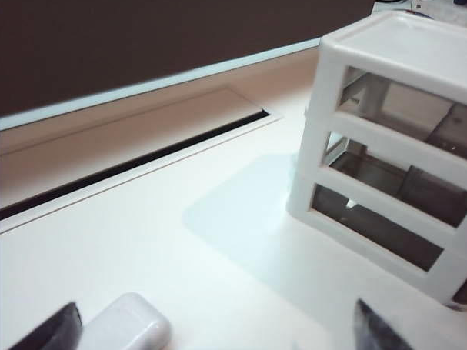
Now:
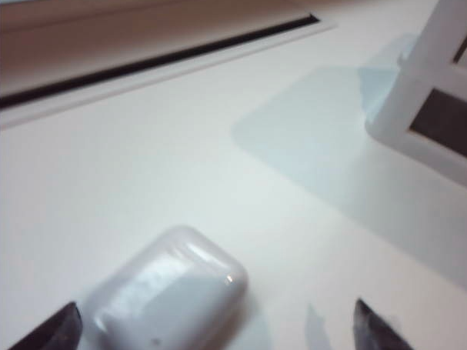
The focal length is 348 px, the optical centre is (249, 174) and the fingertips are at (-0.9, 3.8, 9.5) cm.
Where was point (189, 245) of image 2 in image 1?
[132, 306]
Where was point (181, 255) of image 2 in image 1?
[125, 313]
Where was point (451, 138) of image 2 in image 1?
[336, 215]
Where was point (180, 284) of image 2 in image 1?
[122, 332]
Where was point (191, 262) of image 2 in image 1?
[131, 318]
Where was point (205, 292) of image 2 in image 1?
[138, 337]
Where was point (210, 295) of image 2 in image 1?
[141, 338]
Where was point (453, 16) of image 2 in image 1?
[312, 138]
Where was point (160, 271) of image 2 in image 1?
[110, 325]
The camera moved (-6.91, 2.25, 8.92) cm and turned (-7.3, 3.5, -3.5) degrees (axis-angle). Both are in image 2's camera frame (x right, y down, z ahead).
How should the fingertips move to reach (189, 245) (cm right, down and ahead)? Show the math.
Same point in image 1: (132, 306)
Lens distortion: small
Without the rotation = (132, 306) rotated by (7.3, -3.5, 3.5) degrees = (106, 252)
Parallax in x = 106 - 189 = -83 px
Pixels from centre = 106 - 249 = -143 px
Depth = (focal length * move right - pixels from centre * move ahead) / parallax = (348 * (-6.91) - (-143) * 8.92) / (-83) = (-2404.68 - (-1275.56)) / (-83) = -1129.12 / (-83) = 13.6 cm
Right of the camera = (x - centre x) * depth / focal length = (189 - 249) * 13.6 / 348 = -2.3 cm
Down from the camera = (y - centre y) * depth / focal length = (245 - 174) * 13.6 / 348 = 2.8 cm
From the fingertips = (right, down, depth) - fingertips = (-2.3, 2.8, 13.6) - (-0.9, 3.8, 9.5) = (-1.4, -1.0, 4.1) cm
If I closed now, would that point be between the fingertips? no
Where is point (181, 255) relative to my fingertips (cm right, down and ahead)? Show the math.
Same point in image 1: (125, 313)
Lens distortion: small
Without the rotation = (125, 313) rotated by (7.3, -3.5, 3.5) degrees = (99, 258)
Parallax in x = 99 - 181 = -82 px
Pixels from centre = 99 - 249 = -150 px
Depth = (focal length * move right - pixels from centre * move ahead) / parallax = (348 * (-6.91) - (-150) * 8.92) / (-82) = (-2404.68 - (-1338)) / (-82) = -1066.68 / (-82) = 13.0 cm
Right of the camera = (x - centre x) * depth / focal length = (181 - 249) * 13.0 / 348 = -2.5 cm
Down from the camera = (y - centre y) * depth / focal length = (255 - 174) * 13.0 / 348 = 3.0 cm
From the fingertips = (right, down, depth) - fingertips = (-2.5, 3.0, 13.0) - (-0.9, 3.8, 9.5) = (-1.6, -0.8, 3.5) cm
If I closed now, would that point be between the fingertips? no
